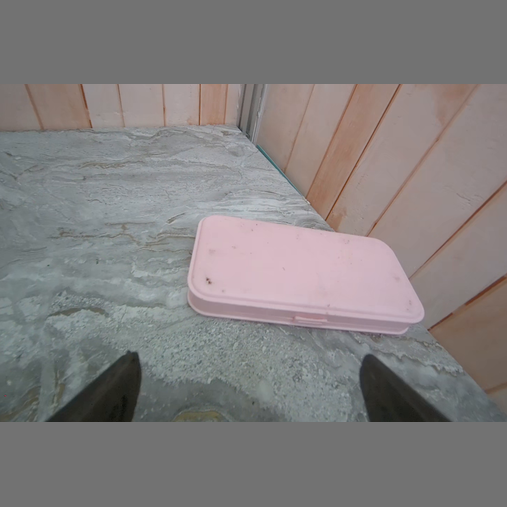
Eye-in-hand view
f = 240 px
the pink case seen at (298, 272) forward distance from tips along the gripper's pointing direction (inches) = 4.3
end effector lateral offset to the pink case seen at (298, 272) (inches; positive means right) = 1.7
